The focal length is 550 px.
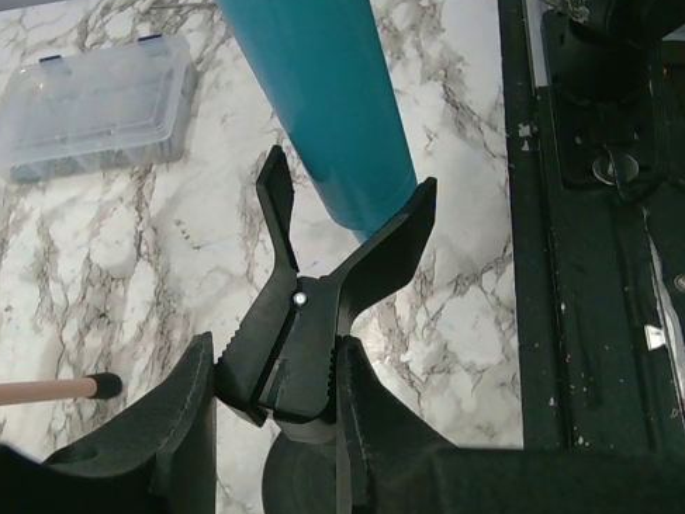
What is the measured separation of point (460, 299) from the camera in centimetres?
39.0

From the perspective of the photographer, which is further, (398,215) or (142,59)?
(142,59)

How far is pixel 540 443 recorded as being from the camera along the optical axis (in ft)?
1.083

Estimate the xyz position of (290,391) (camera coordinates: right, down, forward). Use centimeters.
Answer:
(-1.2, 3.2, 12.8)

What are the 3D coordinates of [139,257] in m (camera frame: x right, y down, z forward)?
(-0.174, 0.001, 0.463)

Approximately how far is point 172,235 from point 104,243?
66 millimetres

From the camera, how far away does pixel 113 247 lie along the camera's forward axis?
475 millimetres

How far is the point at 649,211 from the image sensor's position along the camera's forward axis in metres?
0.395

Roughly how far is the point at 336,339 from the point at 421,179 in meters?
0.333

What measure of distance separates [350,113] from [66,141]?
0.458 meters

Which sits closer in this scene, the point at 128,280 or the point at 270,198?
the point at 270,198

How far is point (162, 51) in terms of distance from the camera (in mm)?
553

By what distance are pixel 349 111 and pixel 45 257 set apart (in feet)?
1.425

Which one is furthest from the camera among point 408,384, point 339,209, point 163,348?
point 163,348

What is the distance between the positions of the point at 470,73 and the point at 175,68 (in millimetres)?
279

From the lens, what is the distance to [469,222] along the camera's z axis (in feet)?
1.385

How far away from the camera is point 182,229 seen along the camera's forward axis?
471 millimetres

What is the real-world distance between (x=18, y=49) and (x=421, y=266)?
23.92 inches

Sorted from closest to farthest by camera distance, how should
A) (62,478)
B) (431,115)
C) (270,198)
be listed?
(62,478) → (270,198) → (431,115)

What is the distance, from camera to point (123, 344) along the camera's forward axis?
1.375 feet

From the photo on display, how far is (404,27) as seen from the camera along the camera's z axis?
557 mm

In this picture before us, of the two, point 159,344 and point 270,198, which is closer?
point 270,198

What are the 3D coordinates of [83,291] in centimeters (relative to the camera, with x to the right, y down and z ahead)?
(-22.1, 2.9, 45.5)
